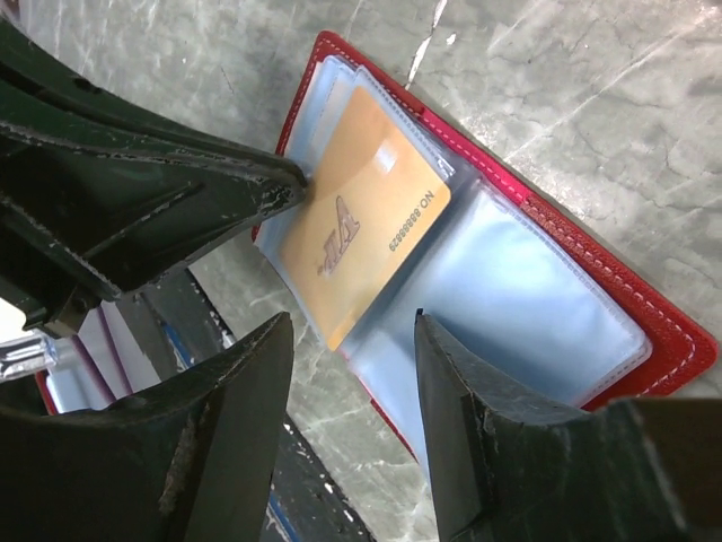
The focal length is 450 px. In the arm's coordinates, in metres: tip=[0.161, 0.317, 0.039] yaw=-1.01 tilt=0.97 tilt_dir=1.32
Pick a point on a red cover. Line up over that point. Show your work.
Red cover: pixel (685, 350)
Where the gripper would land: (388, 312)
Offset right in the picture ≈ 0.088 m
Offset up in the picture ≈ 0.010 m (measured in the arm's xy plane; from this camera angle, the point appears below the landing spot)
Picture right, in the arm's axes = (cos(yaw), sin(yaw)) = (cos(-1.01), sin(-1.01)) = (0.532, -0.847)
Picture up, in the arm's axes = (-sin(yaw), cos(yaw)) = (0.847, 0.532)
Move = offset right × picture right + offset up × picture up = 0.088 × (0.532, -0.847) + 0.010 × (0.847, 0.532) = (0.055, -0.069) m
New position = tip + move = (0.161, 0.317) + (0.055, -0.069) = (0.216, 0.248) m
Distance to move = √(0.055² + (-0.069)²) = 0.088 m
Already lined up (within 0.02 m)? 0.088 ≥ 0.02, so no
